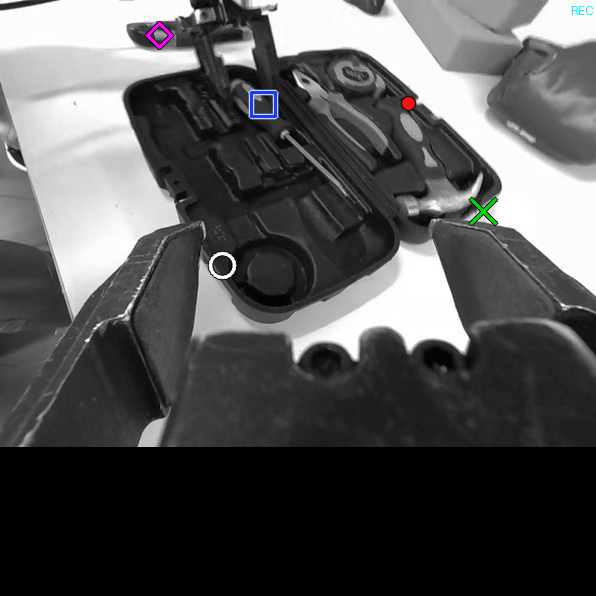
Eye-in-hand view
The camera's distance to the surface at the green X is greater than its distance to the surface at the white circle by 11cm.
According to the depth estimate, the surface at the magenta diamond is 38cm from the camera.
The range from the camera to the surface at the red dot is 38cm.
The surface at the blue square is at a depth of 34cm.
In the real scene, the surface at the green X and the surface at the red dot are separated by 13cm, point to point.
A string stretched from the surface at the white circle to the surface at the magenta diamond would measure 28cm.
